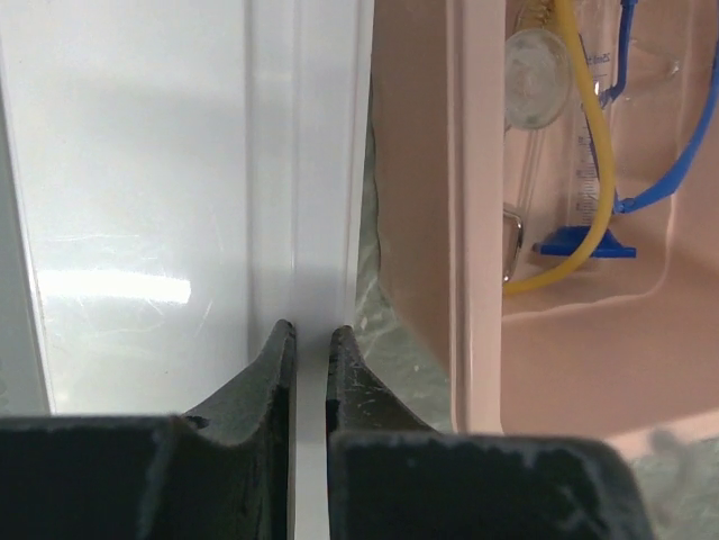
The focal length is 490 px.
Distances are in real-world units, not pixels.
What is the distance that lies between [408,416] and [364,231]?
211 millimetres

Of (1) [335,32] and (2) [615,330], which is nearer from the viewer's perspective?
(1) [335,32]

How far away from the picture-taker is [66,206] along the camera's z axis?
0.14 m

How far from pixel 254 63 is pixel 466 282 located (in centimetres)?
8.6

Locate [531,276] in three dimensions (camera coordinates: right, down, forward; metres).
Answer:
(0.107, 0.004, 0.306)

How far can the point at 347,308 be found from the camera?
14.1 cm

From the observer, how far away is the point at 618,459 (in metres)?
0.03

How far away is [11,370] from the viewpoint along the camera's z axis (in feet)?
0.50

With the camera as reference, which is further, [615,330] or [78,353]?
[615,330]

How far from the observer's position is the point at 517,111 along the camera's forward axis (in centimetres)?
19.3

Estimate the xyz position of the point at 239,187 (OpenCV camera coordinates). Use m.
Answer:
(-0.036, -0.025, 0.144)

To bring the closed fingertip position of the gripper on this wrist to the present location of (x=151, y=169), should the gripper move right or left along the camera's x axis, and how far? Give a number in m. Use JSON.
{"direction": "left", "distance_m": 0.050}

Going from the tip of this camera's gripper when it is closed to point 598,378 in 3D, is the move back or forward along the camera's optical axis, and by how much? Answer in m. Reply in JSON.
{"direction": "forward", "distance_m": 0.066}

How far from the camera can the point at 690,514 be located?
0.43 m

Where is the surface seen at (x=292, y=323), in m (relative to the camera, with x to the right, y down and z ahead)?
(-0.019, 0.015, 0.139)

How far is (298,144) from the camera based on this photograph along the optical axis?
0.13 metres

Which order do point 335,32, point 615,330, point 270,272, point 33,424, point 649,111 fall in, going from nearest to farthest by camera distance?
point 33,424
point 335,32
point 270,272
point 615,330
point 649,111

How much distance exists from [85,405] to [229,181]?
92 millimetres

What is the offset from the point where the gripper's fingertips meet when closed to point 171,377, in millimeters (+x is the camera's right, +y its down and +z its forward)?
(-51, 17, 10)

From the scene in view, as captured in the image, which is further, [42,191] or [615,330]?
[615,330]

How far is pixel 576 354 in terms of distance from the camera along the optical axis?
237mm

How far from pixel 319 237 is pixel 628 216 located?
0.26 metres

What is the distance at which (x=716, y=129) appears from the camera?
0.26 metres

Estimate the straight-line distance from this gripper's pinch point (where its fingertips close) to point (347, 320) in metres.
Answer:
0.01

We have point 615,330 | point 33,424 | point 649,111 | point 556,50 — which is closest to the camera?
point 33,424

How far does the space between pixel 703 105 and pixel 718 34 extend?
34 mm
